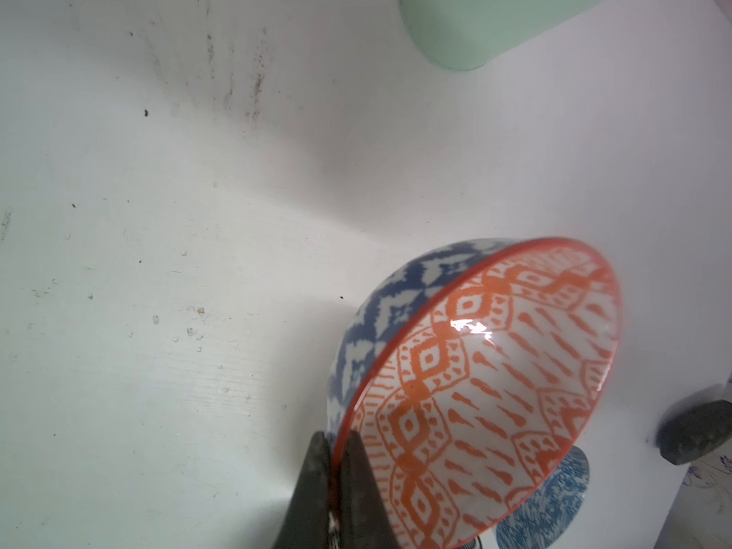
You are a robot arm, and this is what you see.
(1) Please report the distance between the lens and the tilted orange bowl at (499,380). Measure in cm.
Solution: Approx. 15.0 cm
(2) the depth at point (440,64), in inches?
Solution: Approx. 9.1 in
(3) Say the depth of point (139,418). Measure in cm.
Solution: Approx. 19.8 cm
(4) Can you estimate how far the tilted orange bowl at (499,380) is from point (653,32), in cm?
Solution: Approx. 37.7 cm
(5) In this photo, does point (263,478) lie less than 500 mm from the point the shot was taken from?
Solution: Yes
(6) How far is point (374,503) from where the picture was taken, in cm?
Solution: Approx. 6.7 cm
